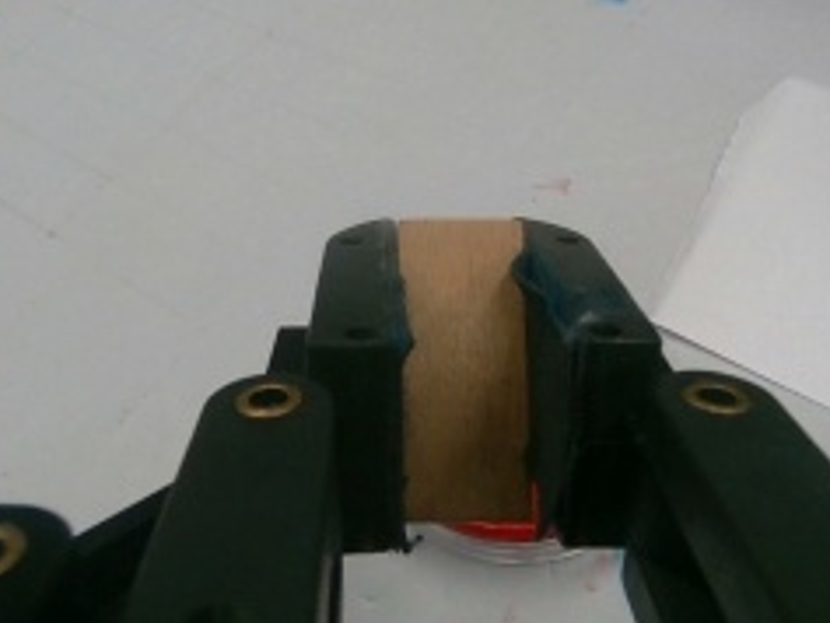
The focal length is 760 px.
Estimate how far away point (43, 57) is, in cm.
33.1
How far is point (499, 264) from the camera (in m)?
0.099
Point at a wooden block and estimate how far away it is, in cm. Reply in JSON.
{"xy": [467, 362], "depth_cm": 9.8}
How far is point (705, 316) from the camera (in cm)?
21.4
